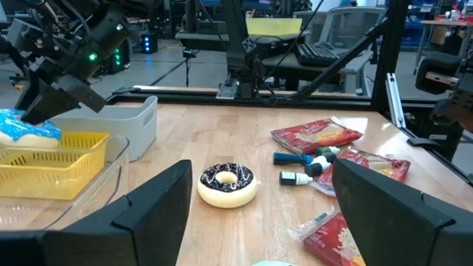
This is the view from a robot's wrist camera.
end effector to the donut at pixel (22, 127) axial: 0.241 m
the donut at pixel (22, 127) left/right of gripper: Left
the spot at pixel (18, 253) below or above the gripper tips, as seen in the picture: Below
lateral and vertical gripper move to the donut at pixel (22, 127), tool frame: 0.294 m to the left; 0.078 m down
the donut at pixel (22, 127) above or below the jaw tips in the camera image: Above
